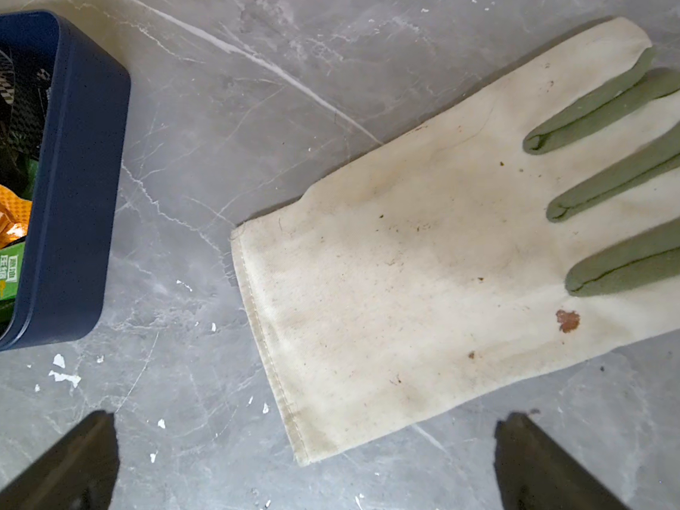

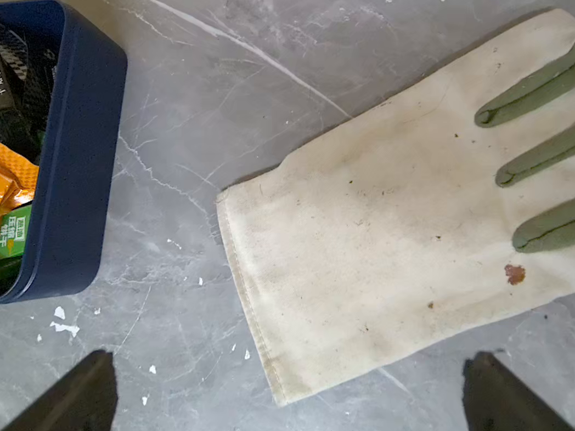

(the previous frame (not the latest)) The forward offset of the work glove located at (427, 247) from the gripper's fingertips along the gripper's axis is 0.123 meters.
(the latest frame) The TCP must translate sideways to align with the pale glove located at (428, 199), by 0.086 meters to the right.
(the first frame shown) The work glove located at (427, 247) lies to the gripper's right.
